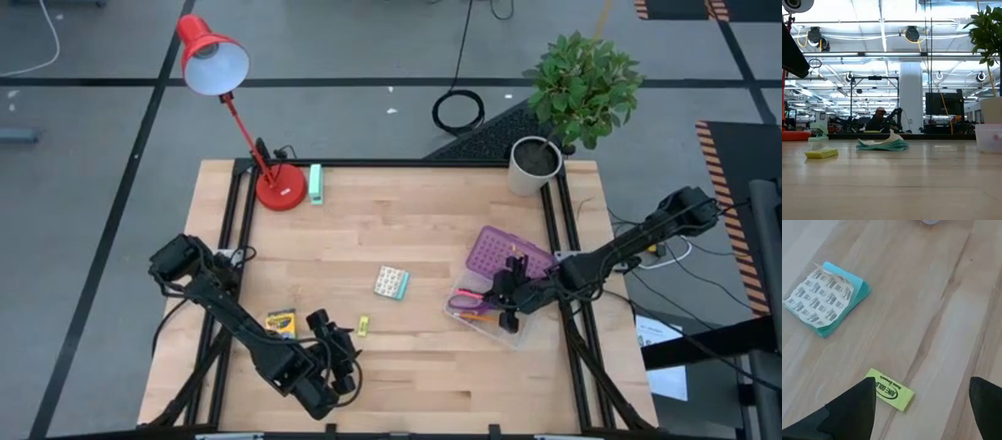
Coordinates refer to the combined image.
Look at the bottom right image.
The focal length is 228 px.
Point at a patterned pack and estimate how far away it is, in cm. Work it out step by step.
Position in the image: (825, 296)
Endpoints: (803, 322), (848, 272)
Span in pixels = sqrt((848 - 803)**2 + (322 - 272)**2) = 67 px
True span ~ 7.5 cm
Distance from the camera = focal length * true span / span in pixels = 228 * 7.5 / 67 = 25.5 cm
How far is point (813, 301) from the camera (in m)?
0.257
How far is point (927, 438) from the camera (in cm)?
18.3
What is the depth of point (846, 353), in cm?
23.1
